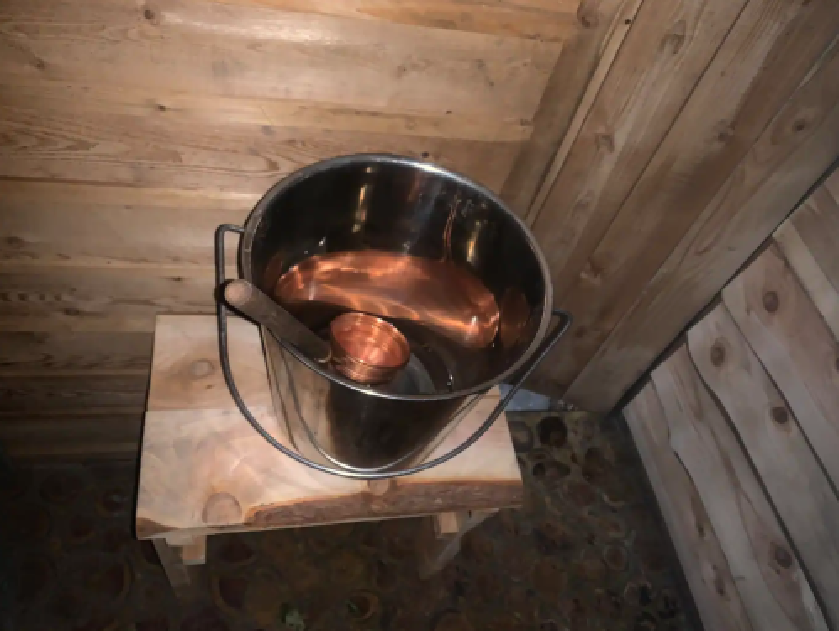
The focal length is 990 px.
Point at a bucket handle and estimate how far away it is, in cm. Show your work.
Location: (333, 470)
Endpoints: (219, 345), (501, 409)
Size in pixels = √((501 − 219)² + (409 − 345)²) = 289 px
Actual size ≈ 27.9 cm
Depth = focal length × actual size / size in pixels = 990 × 27.9 / 289 = 95.6 cm
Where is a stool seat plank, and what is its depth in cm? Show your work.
Location: (258, 475)
Endpoints: (143, 428), (520, 498)
Size in pixels = √((520 − 143)² + (498 − 428)²) = 383 px
Actual size ≈ 39.1 cm
Depth = focal length × actual size / size in pixels = 990 × 39.1 / 383 = 101.1 cm
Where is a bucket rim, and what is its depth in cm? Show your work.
Location: (434, 170)
Endpoints: (266, 194), (542, 339)
Size in pixels = √((542 − 266)² + (339 − 194)²) = 312 px
Actual size ≈ 27.4 cm
Depth = focal length × actual size / size in pixels = 990 × 27.4 / 312 = 86.9 cm
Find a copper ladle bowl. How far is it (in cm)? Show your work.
Location: (367, 347)
Endpoints: (330, 330), (404, 364)
Size in pixels = √((404 − 330)² + (364 − 330)²) = 81 px
Actual size ≈ 8.0 cm
Depth = focal length × actual size / size in pixels = 990 × 8.0 / 81 = 97.8 cm
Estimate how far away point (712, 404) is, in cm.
126.9
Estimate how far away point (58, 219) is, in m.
0.966
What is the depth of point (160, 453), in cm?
98.8
